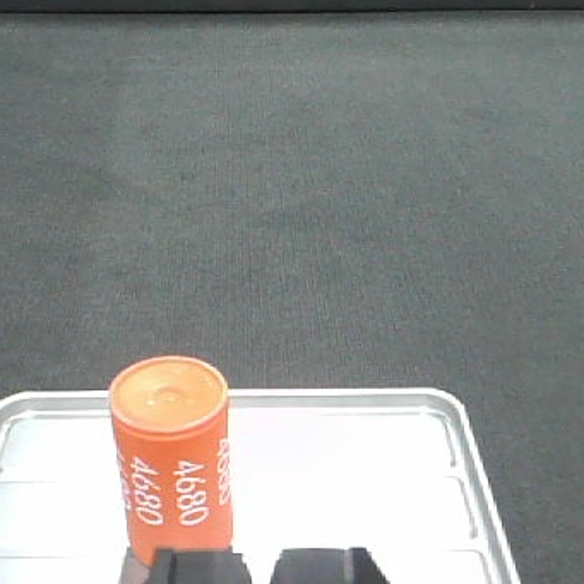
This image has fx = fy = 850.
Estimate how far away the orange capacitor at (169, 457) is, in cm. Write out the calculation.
Physical span ~ 4.2 cm
Edges: (118, 465), (228, 449)
Span in pixels = sqrt((228 - 118)**2 + (465 - 449)**2) = 111 px
Depth = focal length * physical span / span in pixels = 850 * 4.2 / 111 = 32.2 cm
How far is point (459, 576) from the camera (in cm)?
34.9
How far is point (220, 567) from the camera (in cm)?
10.6
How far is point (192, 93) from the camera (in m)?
0.76
